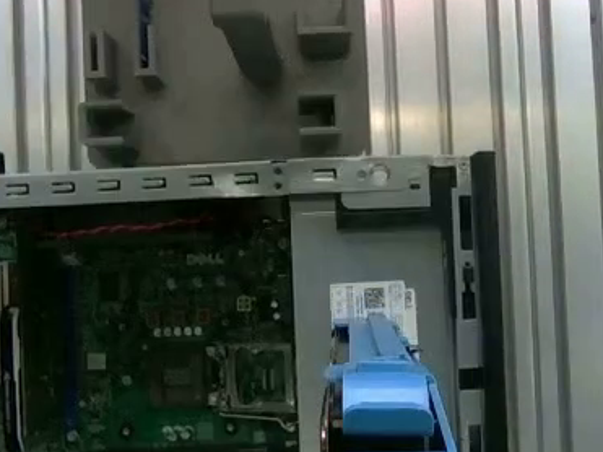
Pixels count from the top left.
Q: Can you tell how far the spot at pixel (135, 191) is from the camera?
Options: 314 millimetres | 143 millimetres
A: 314 millimetres
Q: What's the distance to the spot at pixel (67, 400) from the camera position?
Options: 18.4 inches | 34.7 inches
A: 18.4 inches
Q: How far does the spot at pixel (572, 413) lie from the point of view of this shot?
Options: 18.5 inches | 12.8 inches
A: 18.5 inches
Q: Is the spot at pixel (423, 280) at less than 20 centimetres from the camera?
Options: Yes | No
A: No
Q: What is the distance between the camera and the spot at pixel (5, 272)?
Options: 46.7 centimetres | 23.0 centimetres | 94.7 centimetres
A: 46.7 centimetres
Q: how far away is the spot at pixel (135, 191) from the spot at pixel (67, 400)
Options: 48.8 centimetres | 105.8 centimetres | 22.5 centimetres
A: 22.5 centimetres
